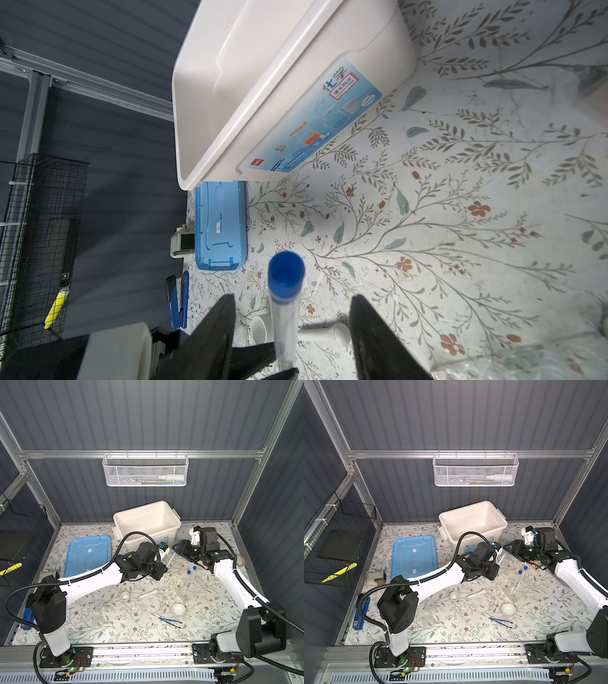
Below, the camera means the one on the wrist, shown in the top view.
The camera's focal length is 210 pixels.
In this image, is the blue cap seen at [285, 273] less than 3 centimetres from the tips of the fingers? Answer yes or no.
yes
